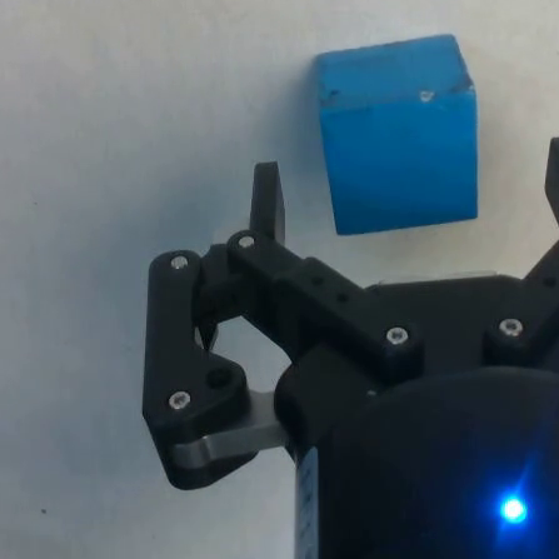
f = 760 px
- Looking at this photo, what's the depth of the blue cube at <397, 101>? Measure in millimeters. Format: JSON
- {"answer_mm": 237}
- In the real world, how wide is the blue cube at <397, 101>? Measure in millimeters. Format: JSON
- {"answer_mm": 48}
